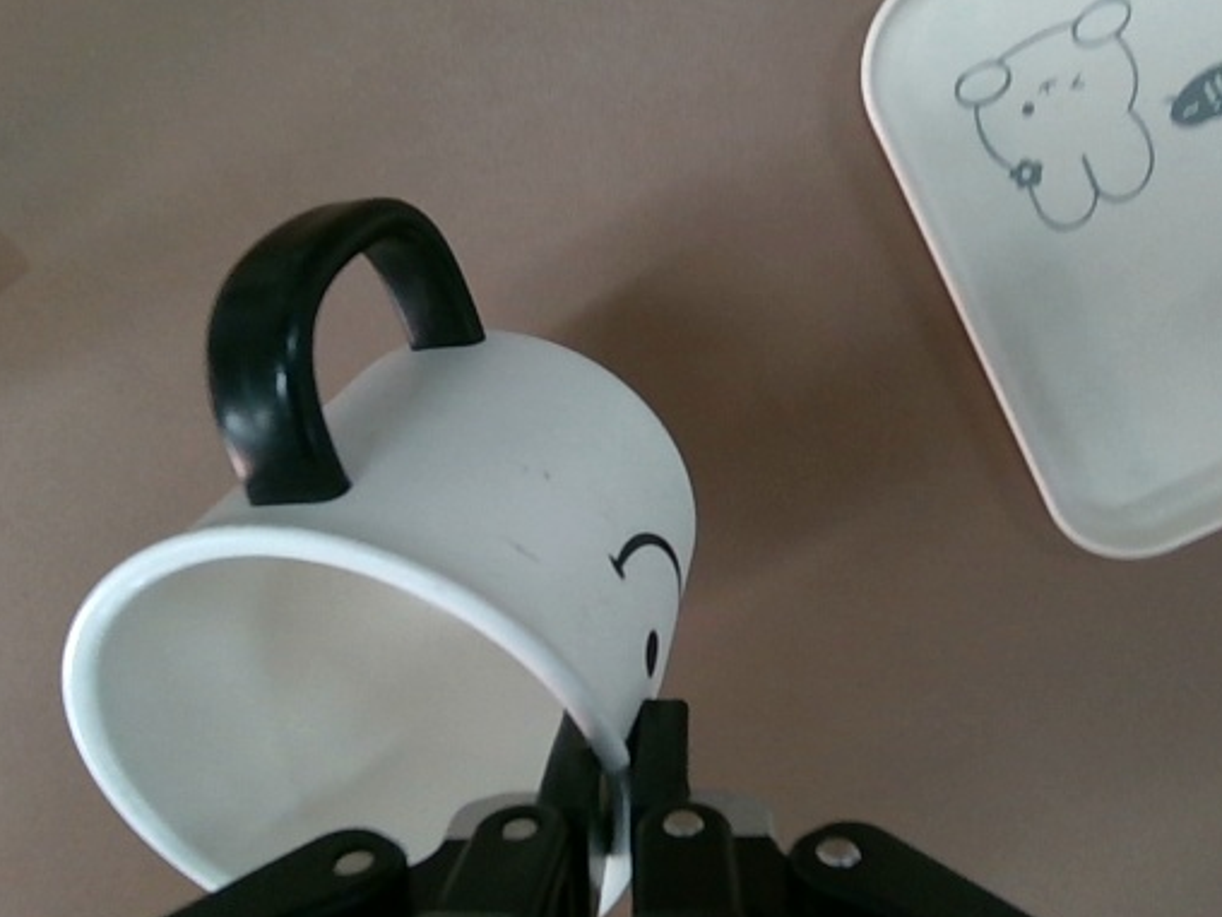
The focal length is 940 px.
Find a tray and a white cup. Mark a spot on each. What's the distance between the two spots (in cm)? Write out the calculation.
Tray: at (1155, 102), depth ≈ 29.7 cm
White cup: at (371, 636), depth ≈ 20.0 cm
Offset in the image plane ≈ 26.3 cm
Depth offset = 29.7 - 20.0 = 9.7 cm
Distance = √(offset in the image plane² + depth offset²) = √(26.3² + 9.7²) = 28.0 cm
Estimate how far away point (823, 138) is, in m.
0.30
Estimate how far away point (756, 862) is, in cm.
11.6
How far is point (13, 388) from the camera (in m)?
0.34
